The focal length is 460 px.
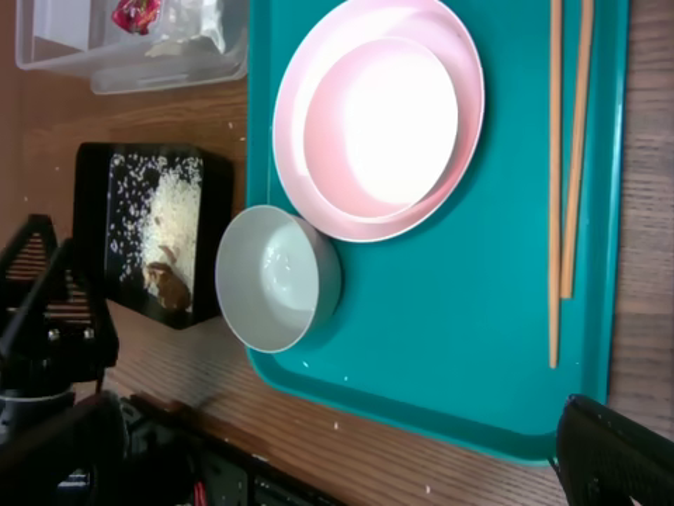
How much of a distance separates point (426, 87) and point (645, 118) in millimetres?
138

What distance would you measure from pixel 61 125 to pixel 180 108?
31.7 cm

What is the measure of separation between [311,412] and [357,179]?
211 mm

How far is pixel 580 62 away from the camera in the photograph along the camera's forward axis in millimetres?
268

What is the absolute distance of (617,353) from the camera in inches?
10.45

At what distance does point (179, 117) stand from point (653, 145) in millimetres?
459

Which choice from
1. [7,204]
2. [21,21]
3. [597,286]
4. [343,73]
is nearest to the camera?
[597,286]

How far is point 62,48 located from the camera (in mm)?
569

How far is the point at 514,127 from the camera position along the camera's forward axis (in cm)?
29.6

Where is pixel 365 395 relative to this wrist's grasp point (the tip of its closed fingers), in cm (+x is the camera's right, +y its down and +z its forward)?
(2.3, 8.1, 27.5)

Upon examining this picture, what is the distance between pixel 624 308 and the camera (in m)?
0.263

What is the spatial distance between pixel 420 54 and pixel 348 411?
0.277m

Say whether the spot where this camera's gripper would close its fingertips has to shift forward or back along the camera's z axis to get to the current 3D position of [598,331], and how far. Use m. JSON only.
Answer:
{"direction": "forward", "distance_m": 0.168}

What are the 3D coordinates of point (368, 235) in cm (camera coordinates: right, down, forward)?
(2.4, -1.3, 34.3)

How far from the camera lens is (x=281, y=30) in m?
0.422

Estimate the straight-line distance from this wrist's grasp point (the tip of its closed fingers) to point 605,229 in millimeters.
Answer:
229

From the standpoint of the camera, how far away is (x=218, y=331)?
0.484m

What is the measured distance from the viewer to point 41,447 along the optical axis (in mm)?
70

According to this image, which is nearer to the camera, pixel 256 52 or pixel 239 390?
pixel 256 52

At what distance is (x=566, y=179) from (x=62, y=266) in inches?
12.78

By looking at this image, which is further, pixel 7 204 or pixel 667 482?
pixel 7 204

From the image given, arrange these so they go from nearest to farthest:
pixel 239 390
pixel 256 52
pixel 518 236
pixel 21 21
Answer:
pixel 518 236, pixel 256 52, pixel 239 390, pixel 21 21

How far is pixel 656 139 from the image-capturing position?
0.252 m

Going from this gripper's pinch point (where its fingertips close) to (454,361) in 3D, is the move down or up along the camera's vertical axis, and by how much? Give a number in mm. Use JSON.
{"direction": "down", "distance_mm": 44}

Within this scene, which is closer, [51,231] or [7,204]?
[51,231]

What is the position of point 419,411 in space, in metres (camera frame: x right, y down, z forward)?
(0.062, 0.119, 0.341)

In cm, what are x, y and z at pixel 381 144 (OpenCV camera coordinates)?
(3.4, -8.3, 34.9)
